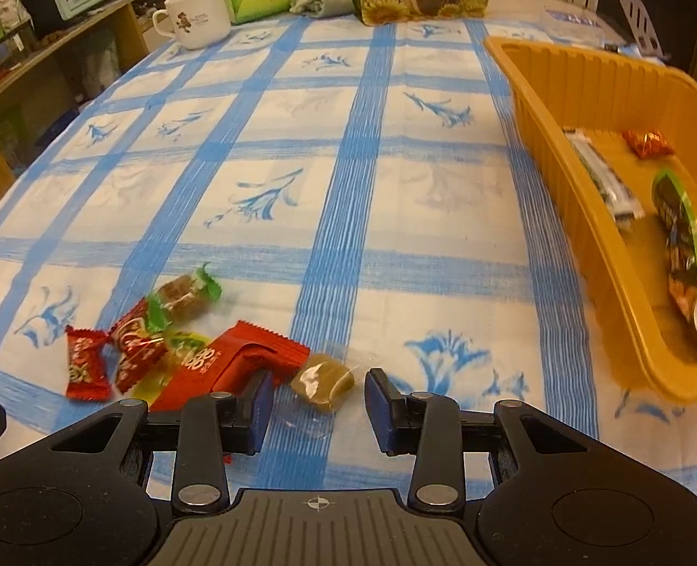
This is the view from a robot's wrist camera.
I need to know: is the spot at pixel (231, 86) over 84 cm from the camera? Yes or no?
No
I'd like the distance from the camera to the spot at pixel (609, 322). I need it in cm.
Roughly 16.2 cm
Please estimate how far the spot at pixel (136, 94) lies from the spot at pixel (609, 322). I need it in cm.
Roughly 51.9 cm
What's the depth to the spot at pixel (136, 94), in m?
Roughly 0.412 m
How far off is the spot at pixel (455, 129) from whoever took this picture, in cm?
Roughly 29.0 cm
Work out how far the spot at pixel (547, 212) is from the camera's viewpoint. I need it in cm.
Roughly 23.1 cm
